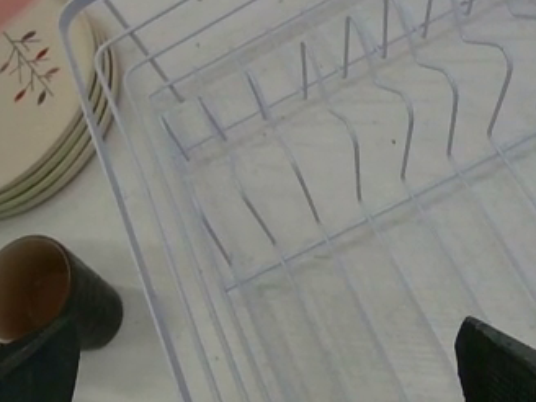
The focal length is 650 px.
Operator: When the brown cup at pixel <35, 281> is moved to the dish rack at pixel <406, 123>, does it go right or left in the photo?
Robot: Right
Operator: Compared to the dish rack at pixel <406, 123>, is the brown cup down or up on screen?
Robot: Down
